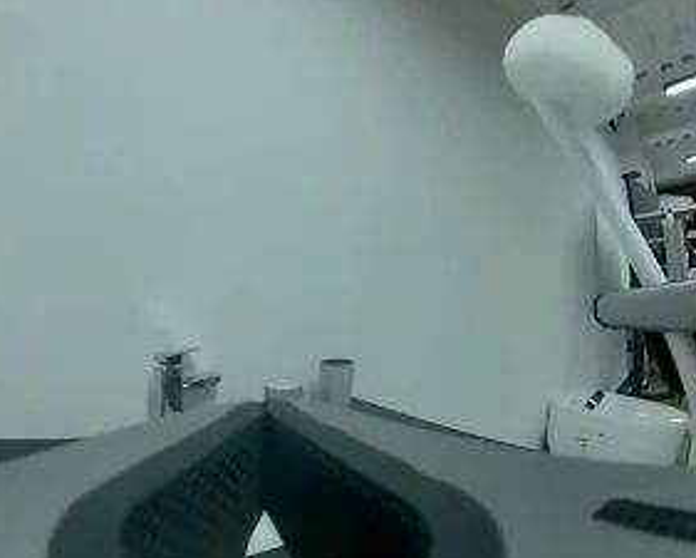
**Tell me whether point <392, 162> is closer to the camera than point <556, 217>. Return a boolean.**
True

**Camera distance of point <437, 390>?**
1.45 m

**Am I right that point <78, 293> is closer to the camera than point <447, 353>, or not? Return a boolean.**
True

